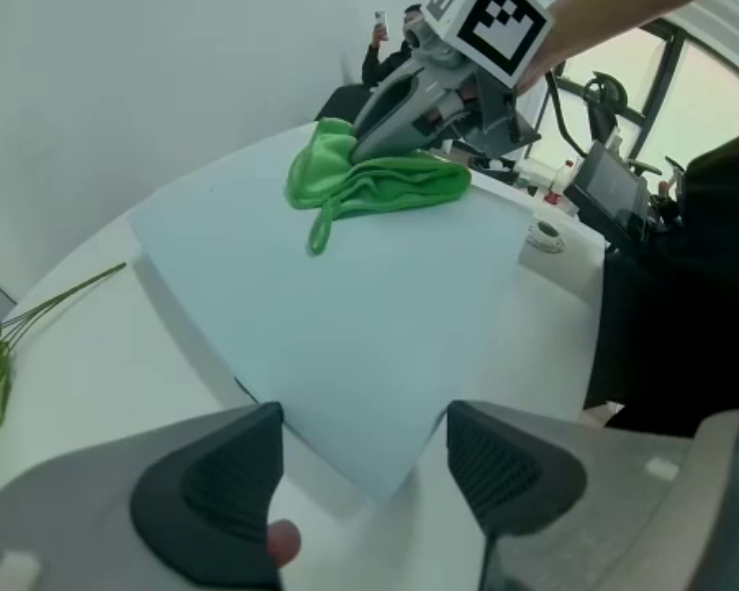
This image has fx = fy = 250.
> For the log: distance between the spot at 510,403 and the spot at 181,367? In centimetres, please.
24.4 centimetres
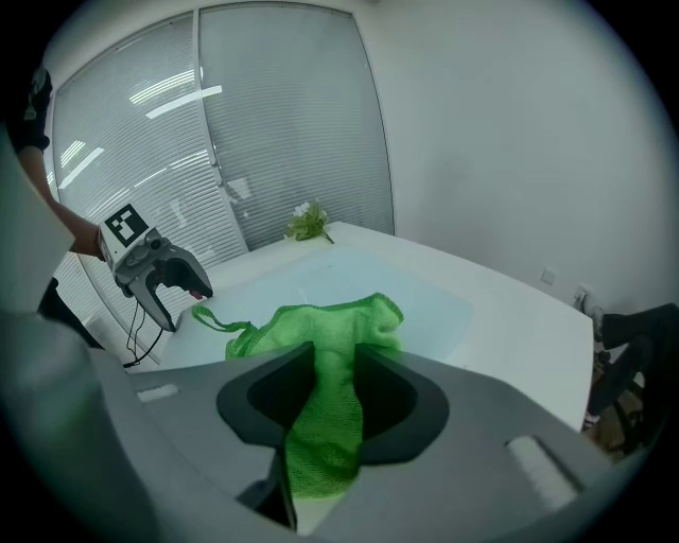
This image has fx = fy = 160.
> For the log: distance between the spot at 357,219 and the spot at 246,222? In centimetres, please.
68.4 centimetres
